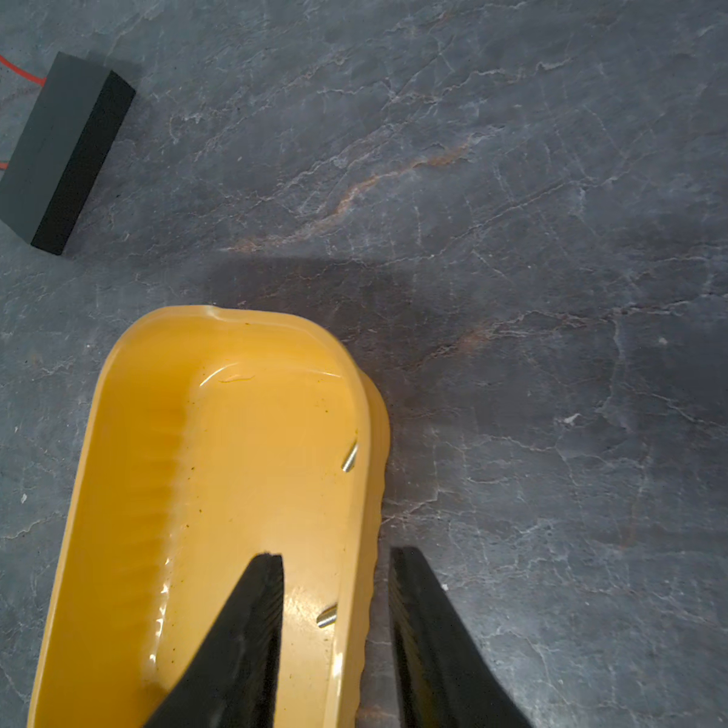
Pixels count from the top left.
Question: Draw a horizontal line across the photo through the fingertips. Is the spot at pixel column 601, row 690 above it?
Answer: No.

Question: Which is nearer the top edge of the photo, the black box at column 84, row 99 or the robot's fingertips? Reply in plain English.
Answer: The black box at column 84, row 99 is closer to the top edge than the robot's fingertips.

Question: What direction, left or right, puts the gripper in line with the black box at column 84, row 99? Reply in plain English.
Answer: Easy: left.

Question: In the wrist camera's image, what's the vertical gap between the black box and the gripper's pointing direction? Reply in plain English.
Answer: Approximately 115 mm up.

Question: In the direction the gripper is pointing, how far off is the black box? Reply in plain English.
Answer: 356 mm.

